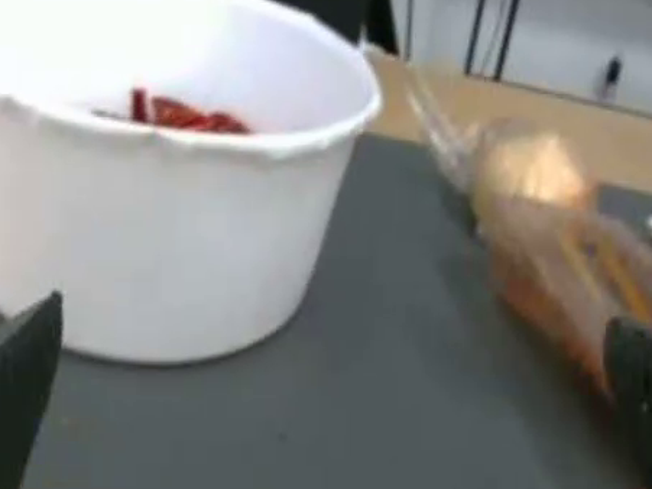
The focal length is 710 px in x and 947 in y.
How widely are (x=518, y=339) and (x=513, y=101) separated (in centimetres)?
43.9

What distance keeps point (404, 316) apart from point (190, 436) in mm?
151

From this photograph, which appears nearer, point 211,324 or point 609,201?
point 211,324

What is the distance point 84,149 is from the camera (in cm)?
26.6

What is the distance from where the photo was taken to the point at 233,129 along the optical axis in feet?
1.44

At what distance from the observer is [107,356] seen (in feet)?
1.04

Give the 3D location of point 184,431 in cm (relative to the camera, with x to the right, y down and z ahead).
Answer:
(-6.0, 6.0, 29.3)

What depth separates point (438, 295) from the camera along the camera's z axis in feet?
1.41

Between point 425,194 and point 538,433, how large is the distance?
224 millimetres

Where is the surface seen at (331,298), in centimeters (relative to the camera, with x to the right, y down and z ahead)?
(0.3, 2.3, 40.0)

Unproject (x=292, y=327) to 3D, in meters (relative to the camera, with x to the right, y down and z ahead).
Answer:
(-0.018, 0.033, 0.368)

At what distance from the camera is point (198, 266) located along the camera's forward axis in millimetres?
301

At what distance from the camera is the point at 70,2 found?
1.423 ft

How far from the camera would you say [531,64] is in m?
3.19

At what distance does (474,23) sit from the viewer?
10.073ft

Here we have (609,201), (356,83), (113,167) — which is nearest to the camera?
(113,167)

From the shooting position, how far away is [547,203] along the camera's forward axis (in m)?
0.46

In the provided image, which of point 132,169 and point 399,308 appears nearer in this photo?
point 132,169

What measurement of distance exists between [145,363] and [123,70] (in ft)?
0.62

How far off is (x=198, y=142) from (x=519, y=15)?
10.044 feet

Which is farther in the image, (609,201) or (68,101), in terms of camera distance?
(609,201)

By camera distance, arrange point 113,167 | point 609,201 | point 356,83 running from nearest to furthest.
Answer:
point 113,167 < point 356,83 < point 609,201

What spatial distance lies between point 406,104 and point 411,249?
0.883 feet
